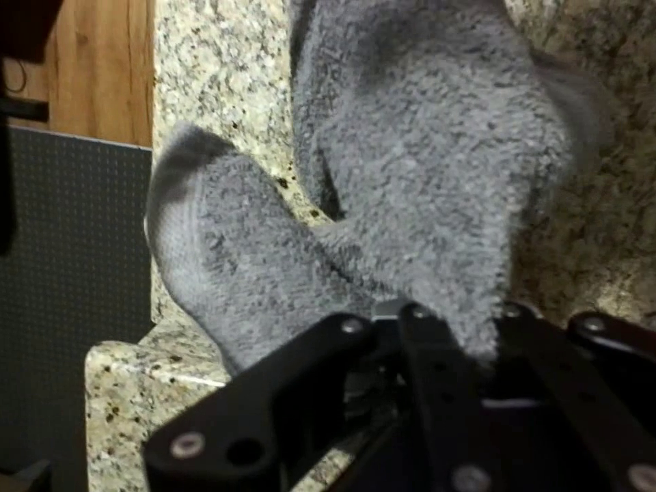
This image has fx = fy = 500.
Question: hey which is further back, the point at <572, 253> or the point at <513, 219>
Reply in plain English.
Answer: Between the point at <572, 253> and the point at <513, 219>, the greater distance from the camera belongs to the point at <572, 253>.

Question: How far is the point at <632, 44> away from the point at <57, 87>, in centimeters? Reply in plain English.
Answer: The estimated distance from the point at <57, 87> to the point at <632, 44> is 142.9 cm.

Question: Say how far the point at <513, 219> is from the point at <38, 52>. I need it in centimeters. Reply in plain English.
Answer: In the real scene, the point at <513, 219> and the point at <38, 52> are separated by 157.7 cm, point to point.

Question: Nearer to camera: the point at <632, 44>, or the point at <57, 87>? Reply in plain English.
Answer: Between the point at <57, 87> and the point at <632, 44>, the nearer to the camera turns out to be the point at <632, 44>.

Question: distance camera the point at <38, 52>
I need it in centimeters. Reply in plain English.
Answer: Looking through the camera, the point at <38, 52> is about 137.8 cm away.

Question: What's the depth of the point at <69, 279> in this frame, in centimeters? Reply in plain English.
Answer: The point at <69, 279> is at a depth of 158.8 cm.

